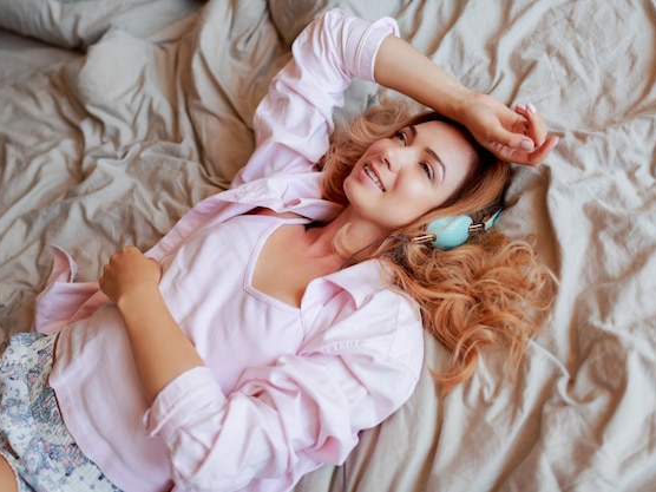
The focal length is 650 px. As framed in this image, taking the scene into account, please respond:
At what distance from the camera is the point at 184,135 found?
142 cm

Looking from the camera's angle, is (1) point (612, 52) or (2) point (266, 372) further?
(1) point (612, 52)

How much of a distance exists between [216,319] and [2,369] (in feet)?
1.18

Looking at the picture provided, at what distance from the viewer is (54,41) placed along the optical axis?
163cm

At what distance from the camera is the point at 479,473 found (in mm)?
866

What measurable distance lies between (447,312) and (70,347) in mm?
598

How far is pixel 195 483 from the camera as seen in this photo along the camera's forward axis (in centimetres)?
83

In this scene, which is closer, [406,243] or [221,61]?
[406,243]

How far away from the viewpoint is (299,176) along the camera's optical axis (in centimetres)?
122

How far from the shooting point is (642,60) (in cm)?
122

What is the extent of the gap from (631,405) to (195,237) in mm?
720

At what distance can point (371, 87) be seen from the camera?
1.35 metres

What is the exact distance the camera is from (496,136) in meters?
1.06

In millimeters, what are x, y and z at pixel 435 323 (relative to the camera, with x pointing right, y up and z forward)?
(165, -119, 993)

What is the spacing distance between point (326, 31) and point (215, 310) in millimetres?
599

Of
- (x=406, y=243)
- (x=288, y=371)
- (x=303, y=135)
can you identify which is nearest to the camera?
(x=288, y=371)

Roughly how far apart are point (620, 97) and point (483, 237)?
0.40m

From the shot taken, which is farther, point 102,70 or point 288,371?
point 102,70

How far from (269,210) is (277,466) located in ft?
1.61

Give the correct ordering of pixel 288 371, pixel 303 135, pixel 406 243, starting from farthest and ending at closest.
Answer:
pixel 303 135 → pixel 406 243 → pixel 288 371

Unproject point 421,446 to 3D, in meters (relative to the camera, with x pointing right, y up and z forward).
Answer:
(0.13, -0.28, 0.91)

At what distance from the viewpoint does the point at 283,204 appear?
1.17m

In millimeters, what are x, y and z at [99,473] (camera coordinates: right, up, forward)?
(-342, -341, 970)
